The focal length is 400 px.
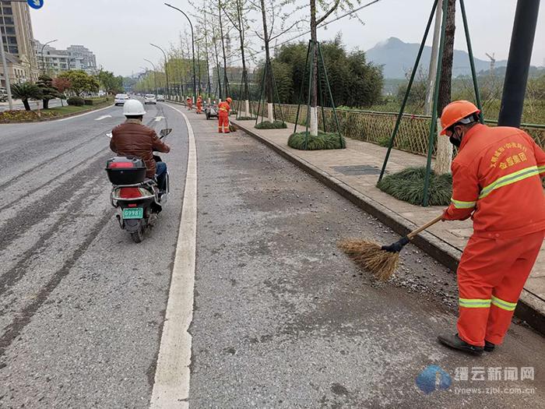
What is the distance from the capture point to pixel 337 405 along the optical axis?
209cm

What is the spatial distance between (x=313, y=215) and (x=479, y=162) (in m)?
3.18

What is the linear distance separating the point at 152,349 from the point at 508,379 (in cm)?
215

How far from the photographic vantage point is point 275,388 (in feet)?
7.21

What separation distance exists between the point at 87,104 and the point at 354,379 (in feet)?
153

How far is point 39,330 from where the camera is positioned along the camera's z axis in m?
2.71

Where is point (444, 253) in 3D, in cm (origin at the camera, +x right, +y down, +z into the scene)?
(166, 47, 383)

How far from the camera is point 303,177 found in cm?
798

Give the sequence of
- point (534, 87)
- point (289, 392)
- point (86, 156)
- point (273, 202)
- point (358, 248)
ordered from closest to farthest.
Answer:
1. point (289, 392)
2. point (358, 248)
3. point (273, 202)
4. point (86, 156)
5. point (534, 87)

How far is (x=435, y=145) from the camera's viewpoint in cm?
916

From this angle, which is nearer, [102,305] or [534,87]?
[102,305]

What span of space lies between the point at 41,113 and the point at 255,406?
27649 mm

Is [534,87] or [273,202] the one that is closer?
[273,202]

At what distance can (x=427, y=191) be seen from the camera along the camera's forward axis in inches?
207

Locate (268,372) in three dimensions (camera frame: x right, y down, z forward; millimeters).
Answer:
(-25, 983, 2320)

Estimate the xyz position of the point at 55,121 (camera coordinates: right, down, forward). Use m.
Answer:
(-12.67, -4.87, 23.19)

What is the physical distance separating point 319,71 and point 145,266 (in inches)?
413

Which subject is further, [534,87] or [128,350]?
[534,87]

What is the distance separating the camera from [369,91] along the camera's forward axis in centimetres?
3180

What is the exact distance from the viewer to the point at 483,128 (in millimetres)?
2457

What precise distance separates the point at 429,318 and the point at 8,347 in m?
2.88

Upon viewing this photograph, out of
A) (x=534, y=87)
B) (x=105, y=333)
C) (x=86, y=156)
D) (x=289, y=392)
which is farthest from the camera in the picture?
(x=534, y=87)

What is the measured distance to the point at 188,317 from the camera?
288 cm
